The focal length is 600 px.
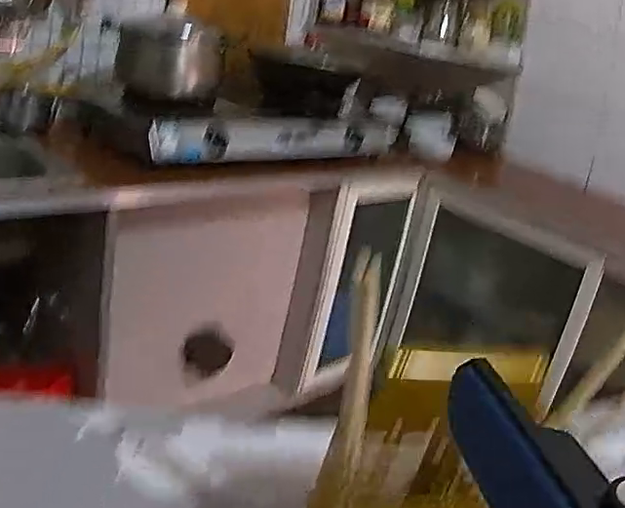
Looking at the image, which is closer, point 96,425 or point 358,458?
point 358,458

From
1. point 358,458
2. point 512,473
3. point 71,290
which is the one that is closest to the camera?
point 512,473

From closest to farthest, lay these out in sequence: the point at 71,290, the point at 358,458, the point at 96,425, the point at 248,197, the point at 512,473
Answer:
the point at 512,473
the point at 358,458
the point at 96,425
the point at 71,290
the point at 248,197

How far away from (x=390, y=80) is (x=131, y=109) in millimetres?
1274

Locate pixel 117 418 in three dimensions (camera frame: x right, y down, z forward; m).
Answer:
(-0.150, 0.133, 0.449)

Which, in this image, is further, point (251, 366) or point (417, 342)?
point (417, 342)

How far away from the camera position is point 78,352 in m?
1.162

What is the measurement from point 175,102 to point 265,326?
1.949ft

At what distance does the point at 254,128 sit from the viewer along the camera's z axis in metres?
1.246

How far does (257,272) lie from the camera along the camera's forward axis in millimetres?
1388

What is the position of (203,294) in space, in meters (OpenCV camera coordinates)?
(-0.233, 0.089, 1.281)

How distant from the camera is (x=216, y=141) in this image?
3.836 ft

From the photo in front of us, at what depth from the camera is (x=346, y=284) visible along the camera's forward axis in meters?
1.580

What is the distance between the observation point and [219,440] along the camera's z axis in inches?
18.00

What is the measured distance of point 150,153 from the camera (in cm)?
107.7

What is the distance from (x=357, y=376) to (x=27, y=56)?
1287 millimetres

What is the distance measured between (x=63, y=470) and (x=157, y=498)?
0.070m

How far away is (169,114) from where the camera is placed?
117.9cm

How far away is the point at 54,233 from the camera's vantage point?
1058mm

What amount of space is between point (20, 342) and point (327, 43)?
1.337m

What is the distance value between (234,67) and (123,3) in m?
0.362

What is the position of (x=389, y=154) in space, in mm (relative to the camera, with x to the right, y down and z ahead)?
(218, -272, 1659)

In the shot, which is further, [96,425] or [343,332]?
[343,332]
